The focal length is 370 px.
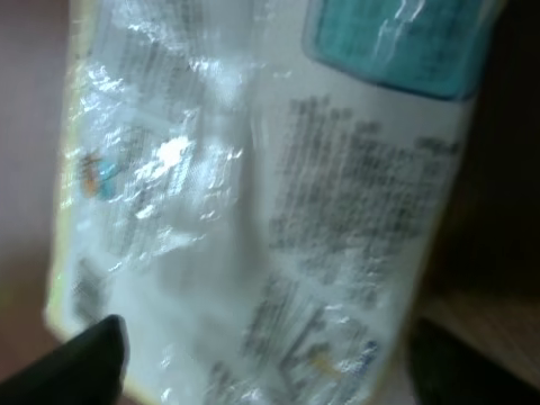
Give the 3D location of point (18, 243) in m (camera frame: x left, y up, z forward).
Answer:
(0.125, -0.020, 0.178)

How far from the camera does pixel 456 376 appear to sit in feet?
0.235

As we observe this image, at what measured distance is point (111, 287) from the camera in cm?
11.7

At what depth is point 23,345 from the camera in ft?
0.630

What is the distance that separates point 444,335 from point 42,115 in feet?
0.561

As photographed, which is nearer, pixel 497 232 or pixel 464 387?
pixel 464 387

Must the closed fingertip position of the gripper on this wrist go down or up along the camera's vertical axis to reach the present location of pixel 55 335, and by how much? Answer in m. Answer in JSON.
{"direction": "down", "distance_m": 0.032}

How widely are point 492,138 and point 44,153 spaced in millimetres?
170

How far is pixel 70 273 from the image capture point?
0.417 feet

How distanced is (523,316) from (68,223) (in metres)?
0.140

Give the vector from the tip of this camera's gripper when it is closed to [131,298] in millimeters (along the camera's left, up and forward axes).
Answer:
(42, 5, 18)

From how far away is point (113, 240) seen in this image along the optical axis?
112mm

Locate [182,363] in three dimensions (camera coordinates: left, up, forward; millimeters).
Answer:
(26, -48, 108)

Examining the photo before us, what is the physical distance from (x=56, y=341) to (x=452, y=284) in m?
0.182

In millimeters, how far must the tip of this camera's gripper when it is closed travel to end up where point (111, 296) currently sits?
55

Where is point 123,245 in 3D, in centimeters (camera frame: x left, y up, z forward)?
(4.5, -1.3, 11.1)

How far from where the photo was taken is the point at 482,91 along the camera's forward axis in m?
0.091

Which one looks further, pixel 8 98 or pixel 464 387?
pixel 8 98

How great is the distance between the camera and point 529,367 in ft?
0.320

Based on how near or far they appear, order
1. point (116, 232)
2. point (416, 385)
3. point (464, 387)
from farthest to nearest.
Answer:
point (116, 232) → point (416, 385) → point (464, 387)

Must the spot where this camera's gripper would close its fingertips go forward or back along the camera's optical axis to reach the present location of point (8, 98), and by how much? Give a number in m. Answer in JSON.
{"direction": "forward", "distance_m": 0.068}

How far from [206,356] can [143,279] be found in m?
0.029

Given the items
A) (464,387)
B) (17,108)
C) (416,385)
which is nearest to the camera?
(464,387)

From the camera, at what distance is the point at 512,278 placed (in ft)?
0.313

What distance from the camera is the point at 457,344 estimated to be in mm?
76

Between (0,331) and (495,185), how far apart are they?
0.244 metres

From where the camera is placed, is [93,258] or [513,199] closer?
[513,199]
